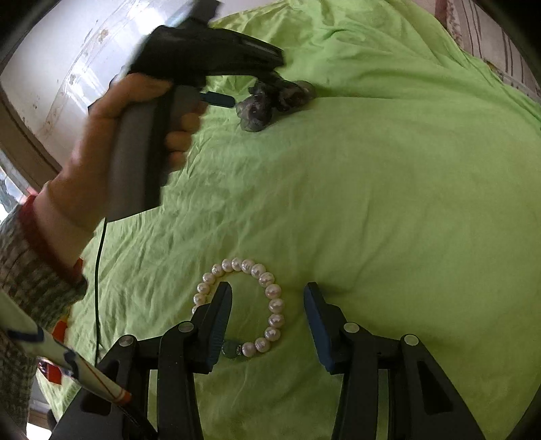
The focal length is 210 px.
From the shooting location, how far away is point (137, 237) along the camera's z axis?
22.0 centimetres

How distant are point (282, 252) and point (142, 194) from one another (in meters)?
0.096

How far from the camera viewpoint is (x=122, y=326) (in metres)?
0.158

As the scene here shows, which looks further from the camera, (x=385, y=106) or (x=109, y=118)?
(x=385, y=106)

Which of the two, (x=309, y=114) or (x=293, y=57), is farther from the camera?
(x=293, y=57)

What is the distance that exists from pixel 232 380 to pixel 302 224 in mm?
111

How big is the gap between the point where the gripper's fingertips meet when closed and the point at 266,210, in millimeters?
64

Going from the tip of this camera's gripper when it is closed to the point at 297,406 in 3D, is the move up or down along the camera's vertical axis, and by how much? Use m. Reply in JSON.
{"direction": "down", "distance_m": 0.052}

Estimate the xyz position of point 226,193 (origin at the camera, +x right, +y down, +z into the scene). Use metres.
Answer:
(-0.039, -0.038, 0.195)

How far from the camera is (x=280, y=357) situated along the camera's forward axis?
0.325 ft

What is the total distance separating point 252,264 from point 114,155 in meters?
0.116

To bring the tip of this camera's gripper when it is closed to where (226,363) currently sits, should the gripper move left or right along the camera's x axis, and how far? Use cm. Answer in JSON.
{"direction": "left", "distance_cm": 2.6}

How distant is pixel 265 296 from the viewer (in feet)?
0.410

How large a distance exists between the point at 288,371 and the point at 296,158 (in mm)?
168

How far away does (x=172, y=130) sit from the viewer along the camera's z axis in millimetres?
121

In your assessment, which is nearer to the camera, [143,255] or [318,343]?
[318,343]

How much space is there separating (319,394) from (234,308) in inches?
2.99

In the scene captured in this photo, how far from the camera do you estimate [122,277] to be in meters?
0.193

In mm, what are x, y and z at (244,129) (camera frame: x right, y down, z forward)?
(-30, -139, 254)

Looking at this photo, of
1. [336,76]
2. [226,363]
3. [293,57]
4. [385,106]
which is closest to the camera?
[226,363]

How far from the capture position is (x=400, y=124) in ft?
0.472

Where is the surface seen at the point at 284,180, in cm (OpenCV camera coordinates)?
(1.5, -4.4, 17.1)

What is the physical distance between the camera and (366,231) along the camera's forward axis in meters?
0.115

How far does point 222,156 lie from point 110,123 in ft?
0.517

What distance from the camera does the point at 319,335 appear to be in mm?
79

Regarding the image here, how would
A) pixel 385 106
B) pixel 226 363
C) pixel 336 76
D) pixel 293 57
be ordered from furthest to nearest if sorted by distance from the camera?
pixel 293 57
pixel 336 76
pixel 385 106
pixel 226 363

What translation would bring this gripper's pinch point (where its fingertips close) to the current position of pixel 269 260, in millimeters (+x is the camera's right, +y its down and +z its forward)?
(1, -19, 8)
